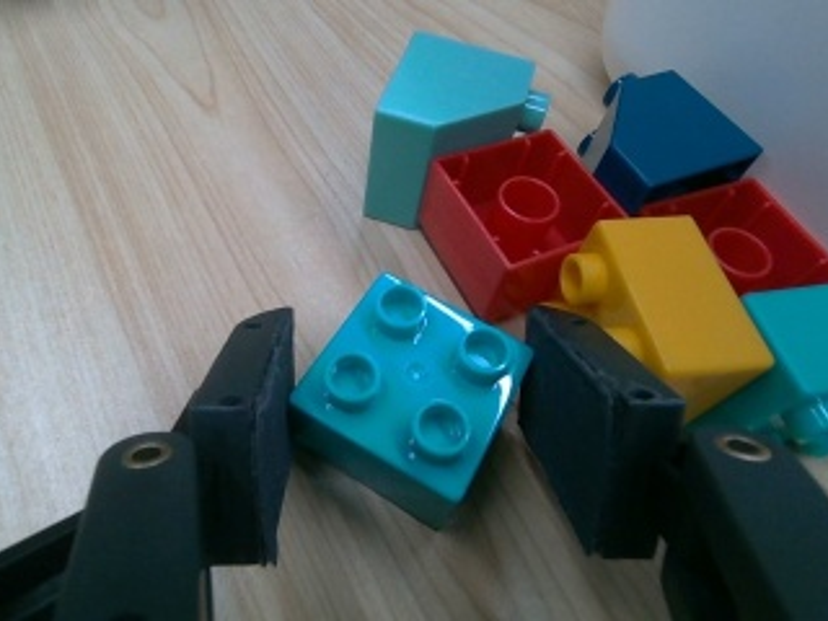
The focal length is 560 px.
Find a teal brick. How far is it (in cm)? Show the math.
Location: (412, 392)
Edges: (326, 344), (491, 443)
Size in pixels = √((491 - 326)² + (443 - 344)²) = 192 px
Actual size ≈ 2.8 cm
Depth = focal length · actual size / size in pixels = 560 · 2.8 / 192 = 8.2 cm
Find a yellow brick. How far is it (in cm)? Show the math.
Location: (676, 304)
Edges: (589, 235), (753, 377)
Size in pixels = √((753 - 589)² + (377 - 235)²) = 217 px
Actual size ≈ 3.6 cm
Depth = focal length · actual size / size in pixels = 560 · 3.6 / 217 = 9.3 cm
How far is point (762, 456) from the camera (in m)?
0.062
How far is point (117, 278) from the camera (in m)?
0.124
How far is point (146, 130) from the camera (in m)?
0.150
